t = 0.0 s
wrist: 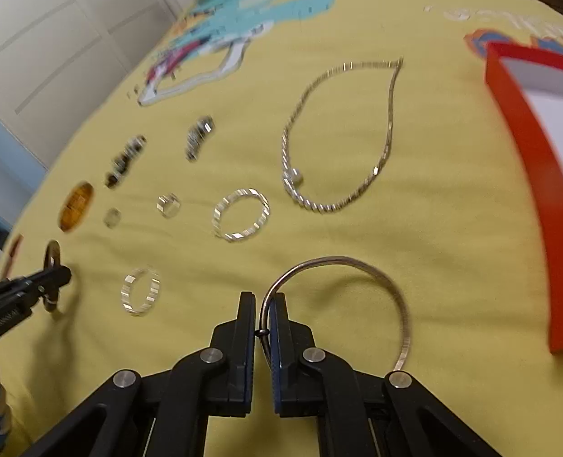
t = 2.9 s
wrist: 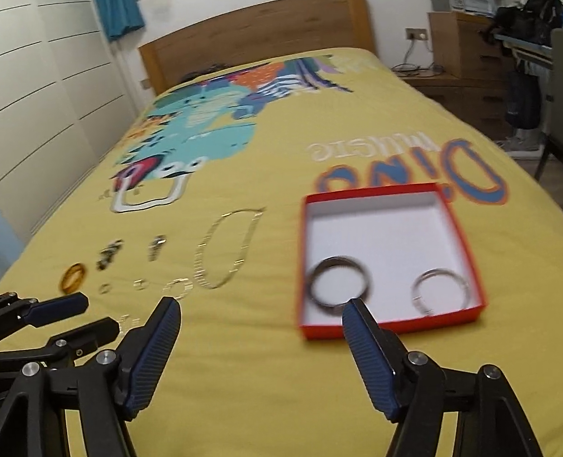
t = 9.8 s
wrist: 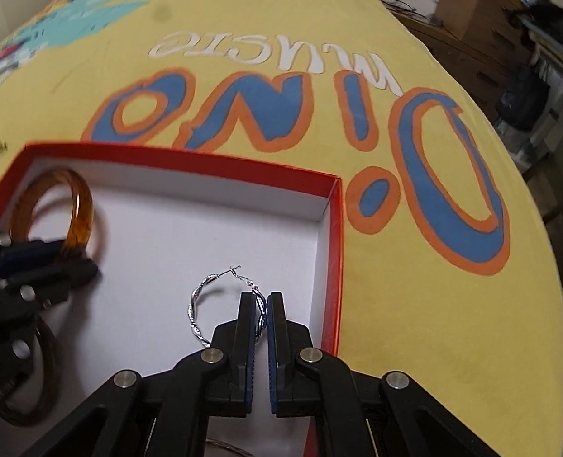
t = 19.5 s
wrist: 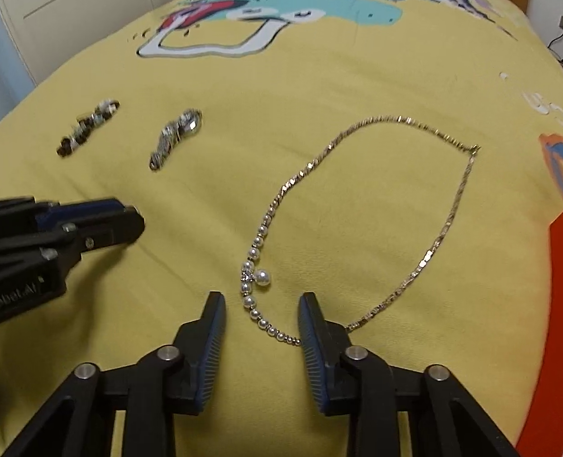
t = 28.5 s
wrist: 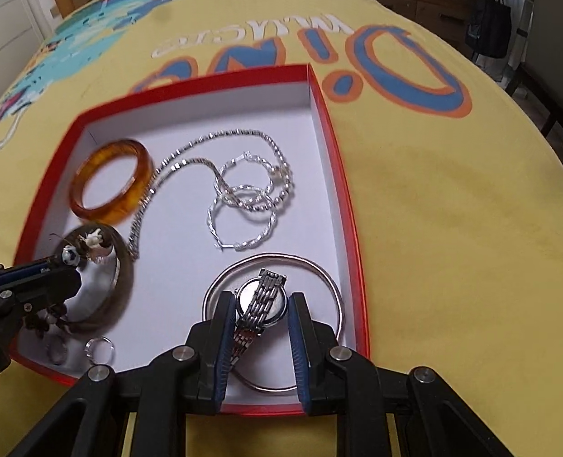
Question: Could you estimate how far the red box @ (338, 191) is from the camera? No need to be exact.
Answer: 13 cm

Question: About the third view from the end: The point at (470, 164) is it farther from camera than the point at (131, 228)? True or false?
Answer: true

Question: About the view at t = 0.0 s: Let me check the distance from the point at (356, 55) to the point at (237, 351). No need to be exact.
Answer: 27 cm

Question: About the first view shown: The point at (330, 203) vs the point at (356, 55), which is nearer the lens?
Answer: the point at (330, 203)

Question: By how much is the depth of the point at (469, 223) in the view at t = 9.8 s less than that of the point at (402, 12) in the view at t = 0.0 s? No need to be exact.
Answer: 11 cm

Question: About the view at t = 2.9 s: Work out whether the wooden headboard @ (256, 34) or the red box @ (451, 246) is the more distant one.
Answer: the wooden headboard

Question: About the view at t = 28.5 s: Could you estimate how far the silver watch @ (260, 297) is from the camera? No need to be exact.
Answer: 12 cm

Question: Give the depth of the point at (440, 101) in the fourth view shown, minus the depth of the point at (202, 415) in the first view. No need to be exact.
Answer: 12 cm

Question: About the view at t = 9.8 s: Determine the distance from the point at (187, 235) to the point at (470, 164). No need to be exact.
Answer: 24 cm

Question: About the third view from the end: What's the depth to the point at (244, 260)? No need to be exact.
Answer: 14 cm

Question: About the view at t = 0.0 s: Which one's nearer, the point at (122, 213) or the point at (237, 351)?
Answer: the point at (237, 351)

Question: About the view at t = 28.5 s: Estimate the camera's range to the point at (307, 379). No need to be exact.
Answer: 7 cm

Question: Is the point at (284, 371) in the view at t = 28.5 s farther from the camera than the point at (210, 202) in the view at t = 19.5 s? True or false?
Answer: false

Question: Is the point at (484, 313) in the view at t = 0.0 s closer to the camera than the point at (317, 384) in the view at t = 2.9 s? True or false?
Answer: true

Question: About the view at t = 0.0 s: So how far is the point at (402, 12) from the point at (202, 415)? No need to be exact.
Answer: 46 cm

